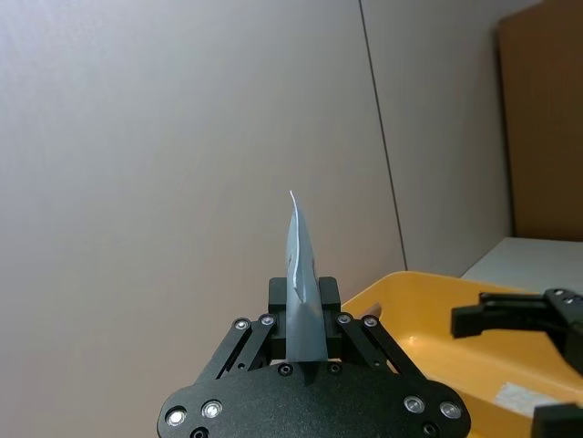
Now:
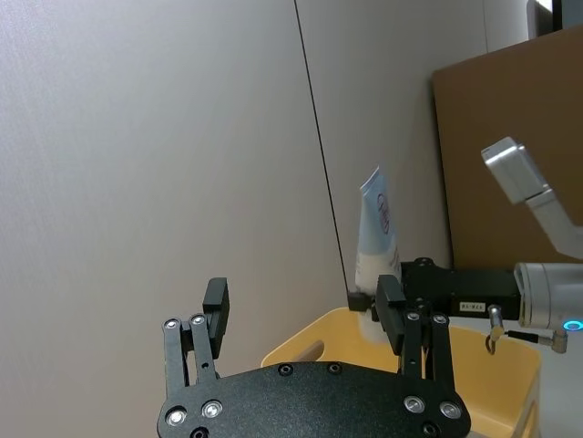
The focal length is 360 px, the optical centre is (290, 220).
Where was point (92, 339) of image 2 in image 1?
[166, 294]
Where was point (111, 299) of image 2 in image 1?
[181, 257]
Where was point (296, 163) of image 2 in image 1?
[352, 123]
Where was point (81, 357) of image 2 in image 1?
[157, 310]
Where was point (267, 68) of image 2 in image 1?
[322, 23]
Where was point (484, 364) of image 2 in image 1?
hidden
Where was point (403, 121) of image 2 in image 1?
[463, 77]
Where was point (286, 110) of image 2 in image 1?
[342, 68]
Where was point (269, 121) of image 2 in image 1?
[325, 80]
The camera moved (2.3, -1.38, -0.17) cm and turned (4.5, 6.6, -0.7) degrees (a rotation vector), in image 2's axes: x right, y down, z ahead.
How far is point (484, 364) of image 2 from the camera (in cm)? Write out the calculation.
In image 1: hidden, so can't triangulate
Estimated depth ≈ 46.3 cm
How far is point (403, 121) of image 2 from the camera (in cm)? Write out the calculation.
In image 1: (463, 77)
Lens distortion: small
With the camera's turn undone = (463, 77) rotated by (-4.5, -6.6, 0.7) degrees = (412, 116)
Parallax in x = 412 - 403 = 9 px, too small to triangulate
Estimated depth ≈ 80.0 cm
